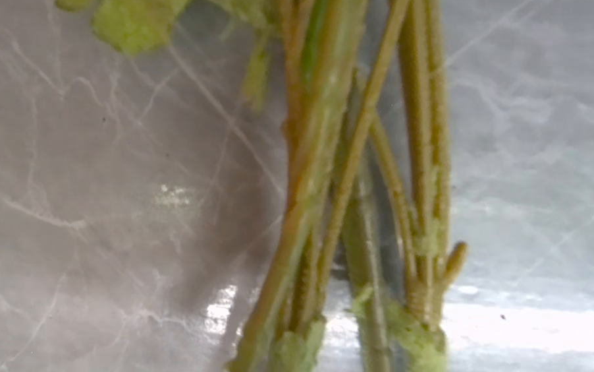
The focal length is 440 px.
Query: Using depth, how far is the spot at (28, 82) from the spot at (483, 235) (inches)? Roughly is fine. Answer in a sentence.
Result: The 3D distance between the spot at (28, 82) and the spot at (483, 235) comes to 4 inches.
Query: Guess how far the spot at (497, 274) is from the lens. (Unit: inches) Roughly is fine. Answer in a sentence.
Result: The camera is separated from the spot at (497, 274) by 5 inches.
Query: Would you say the spot at (213, 268) sits under 6 inches away from the camera?
Result: yep
Query: i need the depth for the spot at (508, 292)
(Unit: inches) Roughly is fine. Answer in a sentence.
Result: The spot at (508, 292) lies at roughly 5 inches from the camera.
Query: What distance is the spot at (28, 82) from the camera at (inches)? Roughly is fine. Answer in a sentence.
Result: From where the picture was taken, the spot at (28, 82) is about 4 inches away.
Query: Using depth, how far is the spot at (497, 274) from the spot at (213, 268) (inches)? Roughly is fine. Answer in a sentence.
Result: The real-world distance between the spot at (497, 274) and the spot at (213, 268) is approximately 3 inches.
Query: is the spot at (464, 155) closer than 2 inches to the camera
Result: nope
Query: In this picture, how far from the camera is the spot at (483, 235) (inches)? Roughly is fine. Answer in a sentence.
Result: The spot at (483, 235) lies at roughly 4 inches from the camera.
